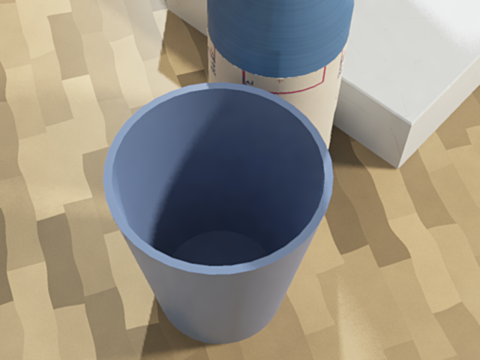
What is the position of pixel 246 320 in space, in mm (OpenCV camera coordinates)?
(3, 57, 324)

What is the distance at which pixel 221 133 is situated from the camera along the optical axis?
328 mm

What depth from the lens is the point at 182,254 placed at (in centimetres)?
37.1

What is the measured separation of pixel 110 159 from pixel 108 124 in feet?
0.424

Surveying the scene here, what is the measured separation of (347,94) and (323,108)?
0.054 meters

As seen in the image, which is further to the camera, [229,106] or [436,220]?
[436,220]

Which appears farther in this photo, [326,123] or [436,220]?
[436,220]

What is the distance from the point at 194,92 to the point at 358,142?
130 millimetres

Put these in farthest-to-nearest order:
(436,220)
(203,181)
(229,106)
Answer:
(436,220), (203,181), (229,106)

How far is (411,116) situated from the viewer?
1.225ft

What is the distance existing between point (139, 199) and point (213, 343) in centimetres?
7.7

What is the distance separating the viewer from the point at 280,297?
328mm

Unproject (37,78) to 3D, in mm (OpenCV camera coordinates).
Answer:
(-110, -55, 432)

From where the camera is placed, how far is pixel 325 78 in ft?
1.059

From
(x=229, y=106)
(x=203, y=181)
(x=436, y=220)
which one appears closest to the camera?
(x=229, y=106)

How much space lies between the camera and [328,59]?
0.314m

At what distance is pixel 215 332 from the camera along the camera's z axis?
33.4cm

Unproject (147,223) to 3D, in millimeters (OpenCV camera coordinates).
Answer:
(-39, 18, 335)

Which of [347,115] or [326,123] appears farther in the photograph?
[347,115]

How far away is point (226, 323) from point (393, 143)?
0.427 ft

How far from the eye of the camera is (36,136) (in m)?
0.412

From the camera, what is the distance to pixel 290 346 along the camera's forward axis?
0.351 meters

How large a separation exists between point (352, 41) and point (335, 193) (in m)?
0.076
